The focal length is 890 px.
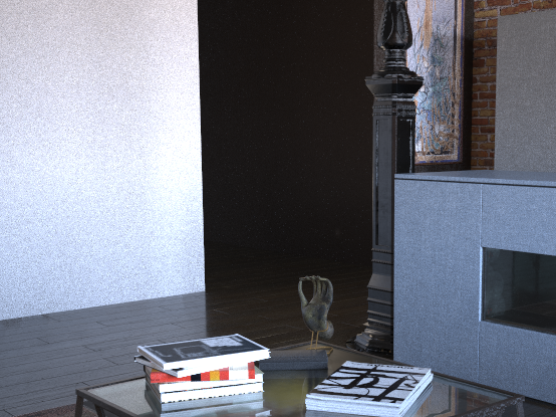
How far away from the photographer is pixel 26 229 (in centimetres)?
507

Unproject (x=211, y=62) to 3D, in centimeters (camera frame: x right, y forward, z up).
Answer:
(-60, 828, 132)

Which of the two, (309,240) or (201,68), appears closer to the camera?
(309,240)

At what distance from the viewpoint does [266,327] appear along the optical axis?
185 inches

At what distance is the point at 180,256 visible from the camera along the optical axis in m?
5.68

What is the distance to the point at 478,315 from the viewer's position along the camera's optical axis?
348cm

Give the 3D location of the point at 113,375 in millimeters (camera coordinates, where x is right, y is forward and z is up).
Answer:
(-696, 3814, -710)

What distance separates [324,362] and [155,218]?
338cm

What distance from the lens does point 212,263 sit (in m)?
7.01

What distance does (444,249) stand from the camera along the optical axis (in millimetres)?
3610

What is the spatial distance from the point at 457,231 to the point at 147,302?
2.46 m

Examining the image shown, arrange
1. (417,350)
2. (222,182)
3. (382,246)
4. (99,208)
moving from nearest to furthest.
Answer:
(417,350) < (382,246) < (99,208) < (222,182)

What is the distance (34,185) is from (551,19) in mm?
3411

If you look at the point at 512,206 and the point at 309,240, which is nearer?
the point at 512,206

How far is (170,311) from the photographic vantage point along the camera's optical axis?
5.14 metres

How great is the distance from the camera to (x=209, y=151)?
8.40 m

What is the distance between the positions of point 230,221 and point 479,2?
2.90 m

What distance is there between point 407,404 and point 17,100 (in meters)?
3.63

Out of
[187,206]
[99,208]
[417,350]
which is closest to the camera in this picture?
[417,350]

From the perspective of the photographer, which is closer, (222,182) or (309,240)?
(309,240)

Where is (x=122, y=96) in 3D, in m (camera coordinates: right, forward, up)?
(-0.91, 5.38, 0.65)

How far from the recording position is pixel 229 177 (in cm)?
817

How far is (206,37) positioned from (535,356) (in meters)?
5.70
